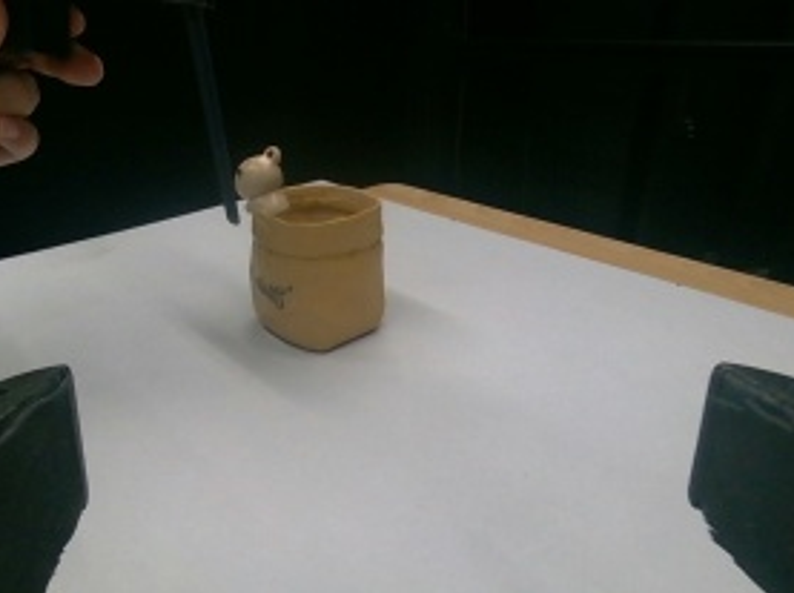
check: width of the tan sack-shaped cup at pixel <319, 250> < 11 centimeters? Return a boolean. True
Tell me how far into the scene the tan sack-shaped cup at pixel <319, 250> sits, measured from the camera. The tan sack-shaped cup at pixel <319, 250> is at a depth of 329 millimeters.
